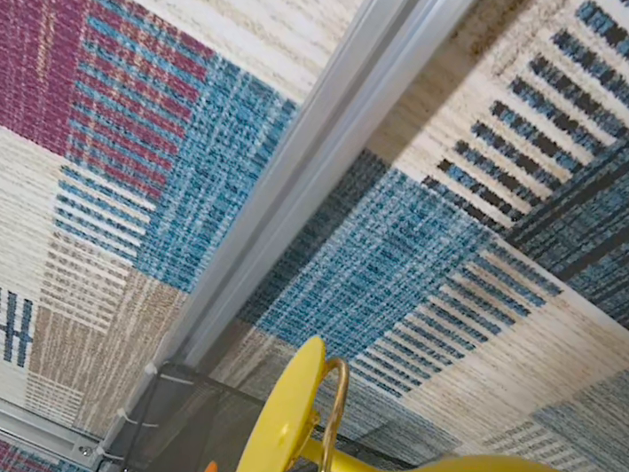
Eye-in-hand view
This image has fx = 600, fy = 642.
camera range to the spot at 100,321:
56.3 cm.
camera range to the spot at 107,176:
42.1 cm.
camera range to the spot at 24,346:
64.0 cm.
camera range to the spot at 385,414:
55.2 cm.
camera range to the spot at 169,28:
33.1 cm.
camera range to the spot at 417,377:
49.5 cm.
